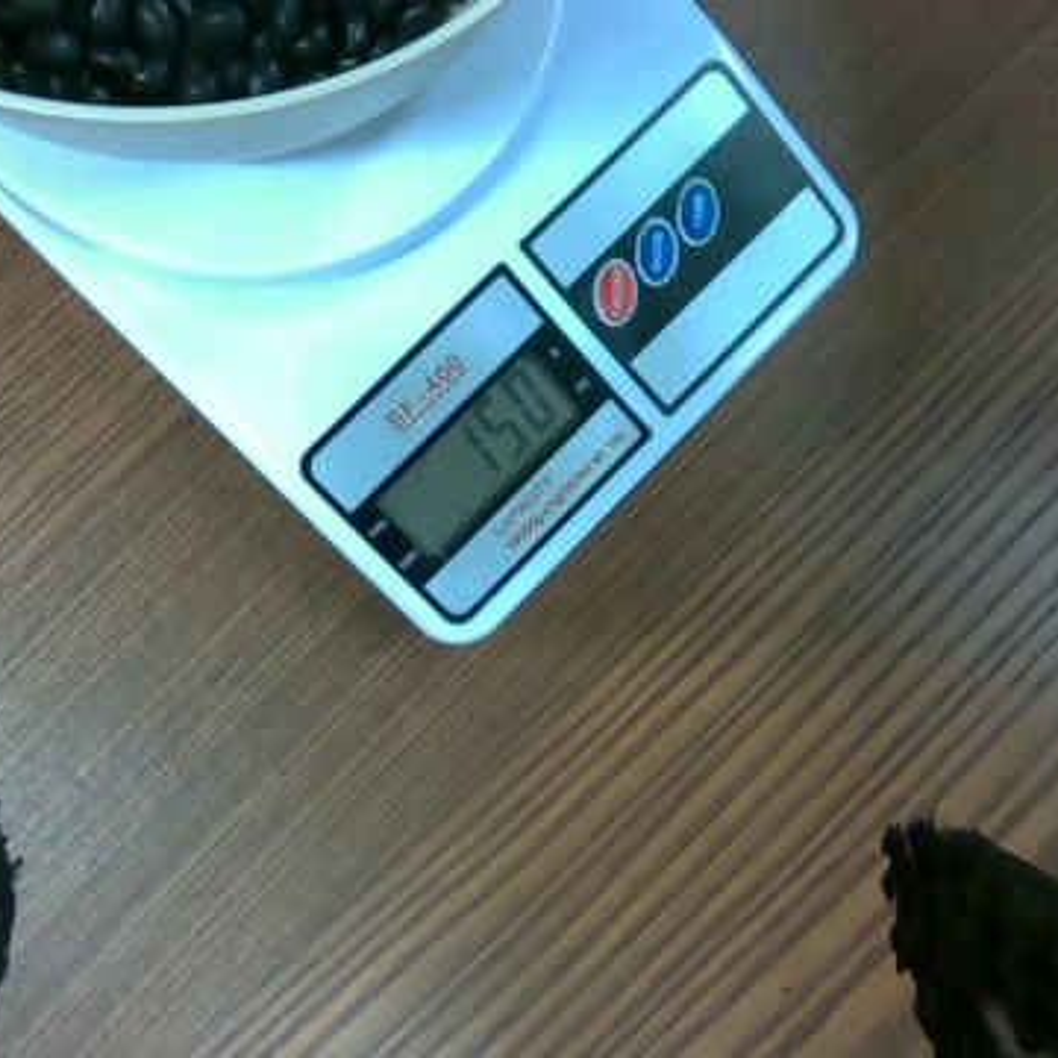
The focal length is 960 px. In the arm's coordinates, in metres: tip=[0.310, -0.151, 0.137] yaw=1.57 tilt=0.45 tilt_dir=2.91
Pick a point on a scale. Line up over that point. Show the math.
Scale: pixel (456, 304)
Going straight down, the gripper lands at: (409, 652)
Offset right in the picture ≈ 0.010 m
Offset up in the picture ≈ 0.084 m
Picture right, in the arm's axes = (cos(yaw), sin(yaw)) = (cos(1.57), sin(1.57)) = (0.001, 1.000)
Picture up, in the arm's axes = (-sin(yaw), cos(yaw)) = (-1.000, 0.001)
Move = offset right · picture right + offset up · picture up = 0.010 · (0.001, 1.000) + 0.084 · (-1.000, 0.001) = (-0.084, 0.010) m
New position = tip + move = (0.310, -0.151) + (-0.084, 0.010) = (0.226, -0.141) m
Distance to move = √((-0.084)² + 0.010²) = 0.085 m
Lined up before the move (within 0.02 m)? 0.085 ≥ 0.02, so no
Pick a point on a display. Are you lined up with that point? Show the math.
Display: pixel (483, 454)
Going straight down, the gripper lands at: (409, 652)
Offset right in the picture ≈ 0.016 m
Offset up in the picture ≈ 0.050 m
Picture right, in the arm's axes = (cos(yaw), sin(yaw)) = (cos(1.57), sin(1.57)) = (0.001, 1.000)
Picture up, in the arm's axes = (-sin(yaw), cos(yaw)) = (-1.000, 0.001)
Move = offset right · picture right + offset up · picture up = 0.016 · (0.001, 1.000) + 0.050 · (-1.000, 0.001) = (-0.050, 0.016) m
New position = tip + move = (0.310, -0.151) + (-0.050, 0.016) = (0.260, -0.135) m
Distance to move = √((-0.050)² + 0.016²) = 0.052 m
Lined up (within 0.02 m)? 0.052 ≥ 0.02, so no
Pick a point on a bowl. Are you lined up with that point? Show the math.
Bowl: pixel (260, 127)
Going straight down, the gripper lands at: (409, 652)
Offset right in the picture ≈ -0.027 m
Offset up in the picture ≈ 0.094 m
Picture right, in the arm's axes = (cos(yaw), sin(yaw)) = (cos(1.57), sin(1.57)) = (0.001, 1.000)
Picture up, in the arm's axes = (-sin(yaw), cos(yaw)) = (-1.000, 0.001)
Move = offset right · picture right + offset up · picture up = -0.027 · (0.001, 1.000) + 0.094 · (-1.000, 0.001) = (-0.094, -0.027) m
New position = tip + move = (0.310, -0.151) + (-0.094, -0.027) = (0.216, -0.178) m
Distance to move = √((-0.094)² + (-0.027)²) = 0.098 m
Lined up (within 0.02 m)? 0.098 ≥ 0.02, so no
